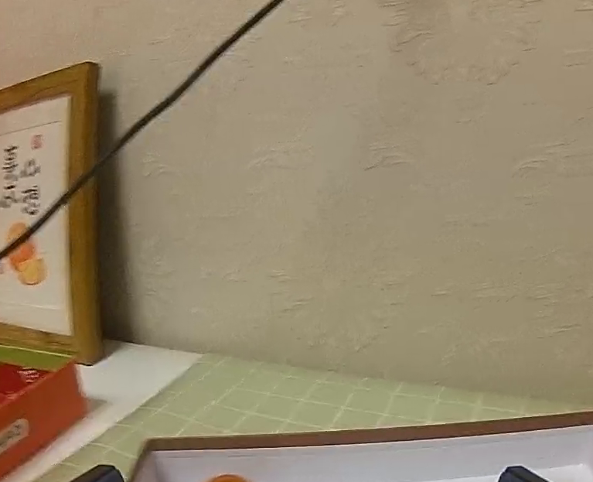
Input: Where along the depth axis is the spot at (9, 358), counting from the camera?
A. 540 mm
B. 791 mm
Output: A.
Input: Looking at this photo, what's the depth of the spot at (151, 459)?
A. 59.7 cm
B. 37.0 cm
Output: B.
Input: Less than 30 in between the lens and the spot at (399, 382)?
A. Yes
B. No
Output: A.
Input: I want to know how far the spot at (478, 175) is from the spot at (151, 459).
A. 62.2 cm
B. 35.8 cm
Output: B.
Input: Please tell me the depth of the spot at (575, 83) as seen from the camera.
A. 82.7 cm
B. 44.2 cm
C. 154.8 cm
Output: B.
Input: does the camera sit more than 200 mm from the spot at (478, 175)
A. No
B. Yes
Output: B.
